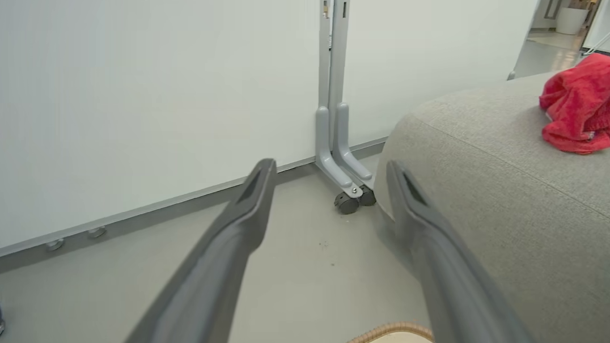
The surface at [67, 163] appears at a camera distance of 22.8 inches.
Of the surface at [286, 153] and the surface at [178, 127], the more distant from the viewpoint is the surface at [286, 153].
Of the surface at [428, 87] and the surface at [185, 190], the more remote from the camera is the surface at [428, 87].
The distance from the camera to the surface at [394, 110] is 37.3 inches.
